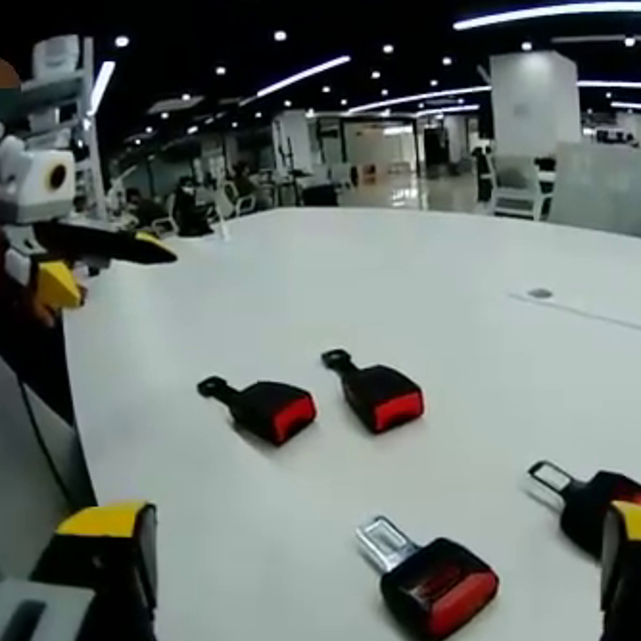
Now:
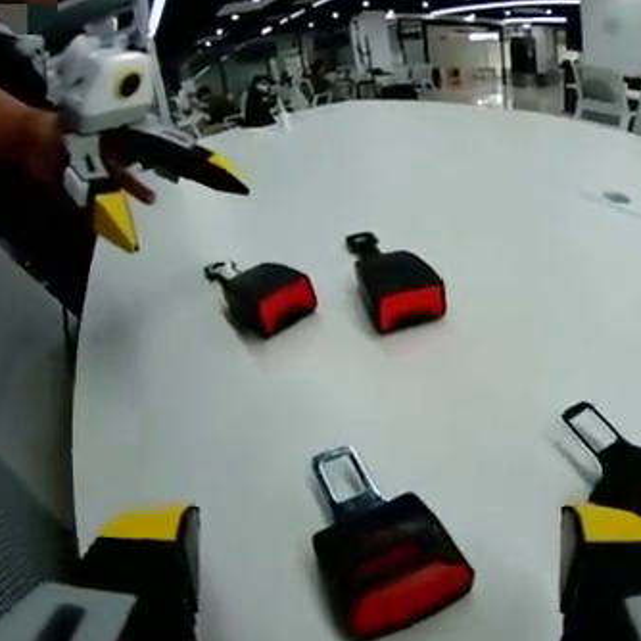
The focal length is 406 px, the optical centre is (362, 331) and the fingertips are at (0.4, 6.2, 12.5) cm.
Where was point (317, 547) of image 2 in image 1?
[383, 588]
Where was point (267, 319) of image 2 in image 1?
[280, 430]
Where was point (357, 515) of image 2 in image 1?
[406, 558]
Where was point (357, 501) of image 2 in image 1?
[400, 552]
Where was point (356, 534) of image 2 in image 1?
[410, 570]
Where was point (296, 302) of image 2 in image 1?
[301, 414]
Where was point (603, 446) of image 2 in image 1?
[562, 487]
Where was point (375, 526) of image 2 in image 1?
[423, 562]
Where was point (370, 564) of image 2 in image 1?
[427, 587]
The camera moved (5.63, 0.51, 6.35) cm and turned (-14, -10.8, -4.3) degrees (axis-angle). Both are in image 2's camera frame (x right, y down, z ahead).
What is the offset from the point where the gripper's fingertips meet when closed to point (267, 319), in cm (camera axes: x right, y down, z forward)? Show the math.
Match in image 1: (280, 430)
Lens distortion: small
With the camera's turn undone = (280, 430) rotated by (14, 10.8, 4.3) degrees = (356, 324)
Parallax in x = 356 − 267 = 89 px
Pixels from centre = 356 − 362 = -6 px
Depth = (focal length × move right − pixels from centre × move ahead) / parallax = (406 × 5.63 − (-6) × 6.35) / 89 = (2285.78 − (-38.1)) / 89 = 2323.88 / 89 = 26.1 cm
Right of the camera ≈ -6.3 cm
Down from the camera ≈ -0.8 cm
Offset = (right, down, depth) − fingertips = (-6.3, -0.8, 26.1) − (0.4, 6.2, 12.5) = (-6.7, -7.0, 13.6) cm
Between the fingers? no
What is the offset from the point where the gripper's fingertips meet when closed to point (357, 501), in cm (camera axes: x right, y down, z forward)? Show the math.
Match in image 1: (400, 552)
Lens distortion: large, but it mostly cancels out here
With the camera's turn undone = (400, 552) rotated by (14, 10.8, 4.3) degrees = (460, 446)
Parallax in x = 460 − 357 = 103 px
Pixels from centre = 460 − 362 = 98 px
Depth = (focal length × move right − pixels from centre × move ahead) / parallax = (406 × 5.63 − 98 × 6.35) / 103 = (2285.78 − 622.3) / 103 = 1663.48 / 103 = 16.2 cm
Right of the camera ≈ -0.2 cm
Down from the camera ≈ 7.3 cm
Offset = (right, down, depth) − fingertips = (-0.2, 7.3, 16.2) − (0.4, 6.2, 12.5) = (-0.6, 1.1, 3.7) cm
Between the fingers? no
